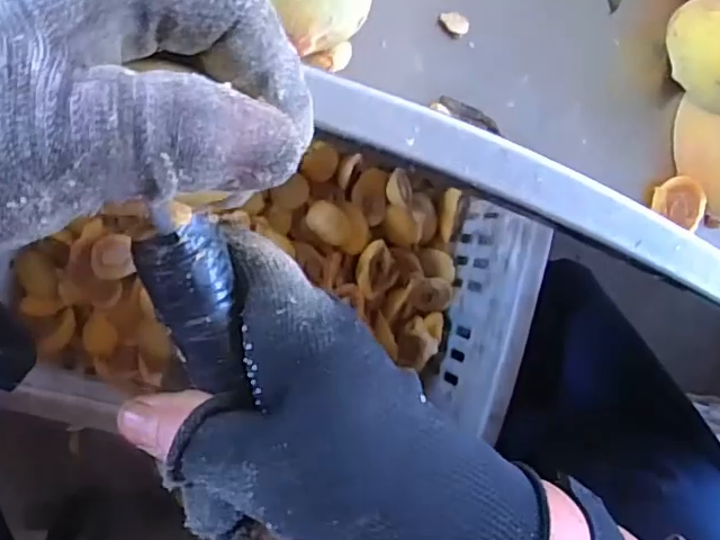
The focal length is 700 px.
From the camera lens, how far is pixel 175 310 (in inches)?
7.06

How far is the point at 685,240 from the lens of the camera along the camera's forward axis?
0.905 ft

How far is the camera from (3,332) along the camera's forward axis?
0.194 m

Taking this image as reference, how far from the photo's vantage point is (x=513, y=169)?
250mm

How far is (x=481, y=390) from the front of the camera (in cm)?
46.6

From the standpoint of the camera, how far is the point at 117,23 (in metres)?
0.139

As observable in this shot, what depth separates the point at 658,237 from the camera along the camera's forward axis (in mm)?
272

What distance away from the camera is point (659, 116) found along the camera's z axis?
1.074 feet

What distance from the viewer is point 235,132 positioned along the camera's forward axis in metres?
0.141
